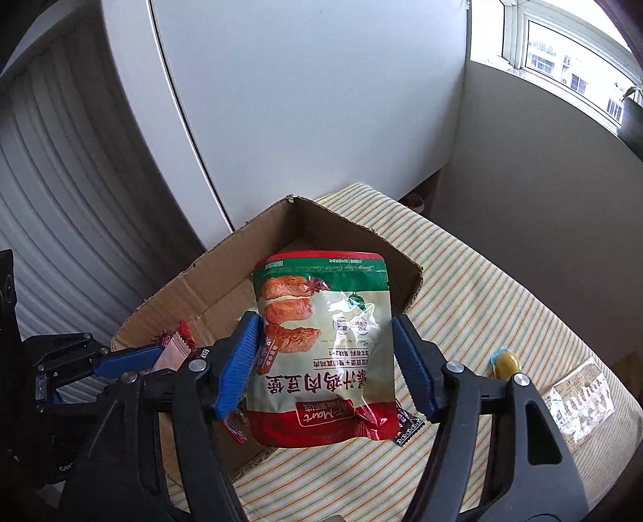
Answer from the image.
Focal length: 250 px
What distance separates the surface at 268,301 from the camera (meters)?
about 0.112 meters
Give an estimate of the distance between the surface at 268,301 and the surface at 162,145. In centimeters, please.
about 16.4 centimeters
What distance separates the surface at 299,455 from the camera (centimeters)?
about 15.3 centimeters
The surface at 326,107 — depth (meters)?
about 0.264 meters
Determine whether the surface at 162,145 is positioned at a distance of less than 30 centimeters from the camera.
yes
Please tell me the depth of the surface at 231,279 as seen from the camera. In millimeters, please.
about 254 millimeters
